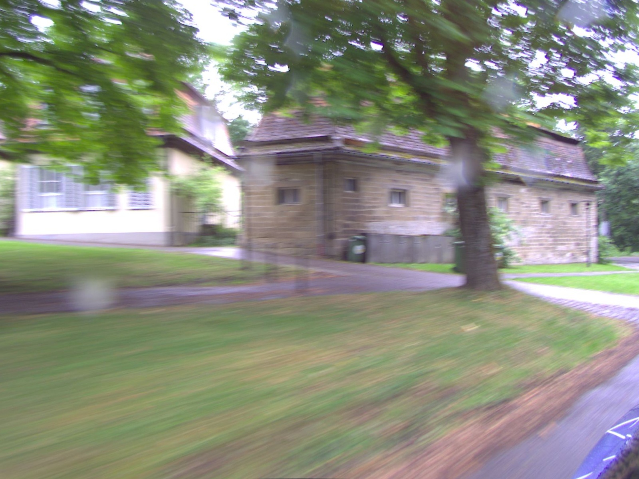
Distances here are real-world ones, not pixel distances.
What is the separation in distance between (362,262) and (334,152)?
3920 millimetres

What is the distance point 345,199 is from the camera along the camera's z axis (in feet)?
47.9

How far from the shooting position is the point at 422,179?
663 inches

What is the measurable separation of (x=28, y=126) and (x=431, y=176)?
1429 cm

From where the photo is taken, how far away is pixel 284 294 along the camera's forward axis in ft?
25.0

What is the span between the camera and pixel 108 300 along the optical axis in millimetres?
6164

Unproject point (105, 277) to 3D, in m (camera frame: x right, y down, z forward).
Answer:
(-4.42, 0.76, 7.99)

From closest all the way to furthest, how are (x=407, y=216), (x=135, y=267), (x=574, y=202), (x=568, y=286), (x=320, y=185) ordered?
1. (x=135, y=267)
2. (x=568, y=286)
3. (x=320, y=185)
4. (x=407, y=216)
5. (x=574, y=202)

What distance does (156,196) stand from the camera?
1602cm

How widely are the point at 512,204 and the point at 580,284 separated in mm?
8521

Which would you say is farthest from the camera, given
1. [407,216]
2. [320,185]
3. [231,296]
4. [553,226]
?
[553,226]

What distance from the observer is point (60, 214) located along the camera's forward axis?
1645 centimetres

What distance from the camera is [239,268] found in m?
10.5

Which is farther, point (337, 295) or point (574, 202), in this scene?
point (574, 202)

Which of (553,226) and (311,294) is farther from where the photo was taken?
(553,226)

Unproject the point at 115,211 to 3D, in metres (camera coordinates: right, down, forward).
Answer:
(-8.54, -1.11, 16.18)

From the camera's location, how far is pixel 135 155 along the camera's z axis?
10.2 metres

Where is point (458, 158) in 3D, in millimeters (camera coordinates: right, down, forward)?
(2780, -1559, 8065)

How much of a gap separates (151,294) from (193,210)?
11.6m

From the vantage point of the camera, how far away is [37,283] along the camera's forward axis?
704cm

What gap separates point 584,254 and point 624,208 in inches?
1336

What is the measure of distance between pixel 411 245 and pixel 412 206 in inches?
73.4

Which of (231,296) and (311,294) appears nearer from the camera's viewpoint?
(231,296)
